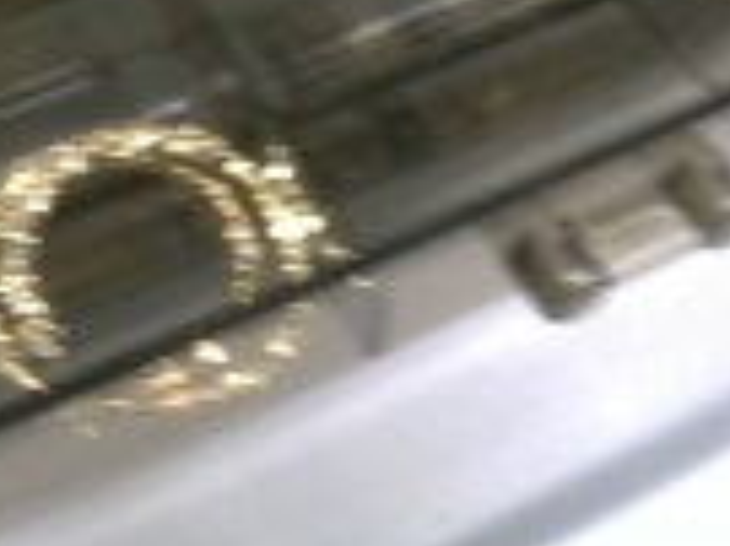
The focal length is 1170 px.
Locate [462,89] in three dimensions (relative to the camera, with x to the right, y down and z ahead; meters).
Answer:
(0.020, -0.039, 0.252)

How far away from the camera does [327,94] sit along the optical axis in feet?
0.75

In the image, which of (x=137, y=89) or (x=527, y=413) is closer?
(x=137, y=89)

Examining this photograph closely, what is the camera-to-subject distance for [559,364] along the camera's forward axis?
24.3 cm

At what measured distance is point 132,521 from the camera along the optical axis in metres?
0.22

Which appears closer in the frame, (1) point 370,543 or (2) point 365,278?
(2) point 365,278

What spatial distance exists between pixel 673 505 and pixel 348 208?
0.09 meters

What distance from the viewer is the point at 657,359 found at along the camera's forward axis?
0.803 ft

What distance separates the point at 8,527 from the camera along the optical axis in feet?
0.71

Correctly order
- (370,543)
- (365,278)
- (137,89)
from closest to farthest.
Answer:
(365,278), (137,89), (370,543)

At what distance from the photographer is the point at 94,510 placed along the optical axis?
220 mm

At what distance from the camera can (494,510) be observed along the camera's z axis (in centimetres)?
22.5

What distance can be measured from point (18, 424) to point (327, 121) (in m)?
0.12

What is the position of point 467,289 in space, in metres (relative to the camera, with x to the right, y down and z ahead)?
(0.013, 0.002, 0.160)

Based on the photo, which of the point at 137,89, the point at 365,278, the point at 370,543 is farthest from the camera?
the point at 370,543

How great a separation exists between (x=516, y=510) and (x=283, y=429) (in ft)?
0.15

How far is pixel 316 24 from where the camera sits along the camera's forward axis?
21.0 cm

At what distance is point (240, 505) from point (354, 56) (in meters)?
0.09

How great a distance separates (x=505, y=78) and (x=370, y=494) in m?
0.10

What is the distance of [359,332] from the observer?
0.508 feet

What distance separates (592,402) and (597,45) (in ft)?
0.27

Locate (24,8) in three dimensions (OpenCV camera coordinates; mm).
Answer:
(-53, -41, 175)
